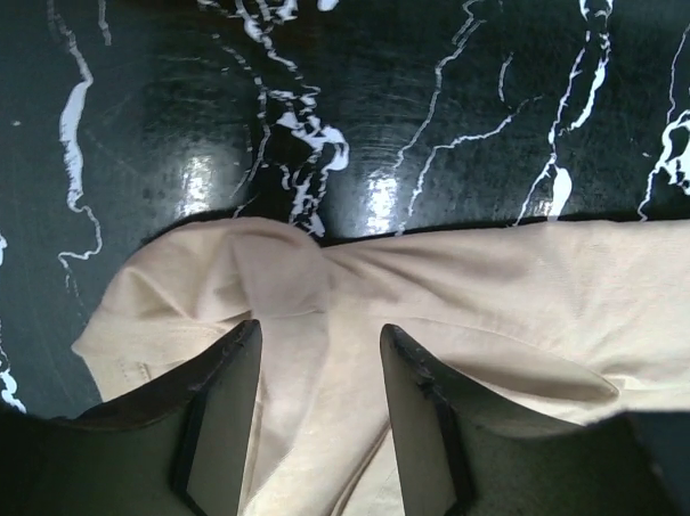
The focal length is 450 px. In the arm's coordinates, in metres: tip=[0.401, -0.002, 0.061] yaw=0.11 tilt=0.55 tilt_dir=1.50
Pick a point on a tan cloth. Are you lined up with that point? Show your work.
Tan cloth: pixel (509, 296)
Where the gripper would land: (316, 316)
Offset right in the image ≈ 0.089 m
Offset up in the image ≈ -0.005 m, after correcting for the viewing angle (in raw pixels, the point is above the landing spot)
Image right, in the arm's axes = (cos(yaw), sin(yaw)) = (cos(0.11), sin(0.11)) = (0.994, 0.110)
Image up, in the arm's axes = (-sin(yaw), cos(yaw)) = (-0.110, 0.994)
Move = offset right · image right + offset up · image up = 0.089 · (0.994, 0.110) + (-0.005) · (-0.110, 0.994) = (0.089, 0.005) m
Goal = tip + move = (0.401, -0.002) + (0.089, 0.005) = (0.490, 0.003) m
Length of the move = √(0.089² + 0.005²) = 0.089 m
Lined up (within 0.02 m)? 0.089 ≥ 0.02, so no
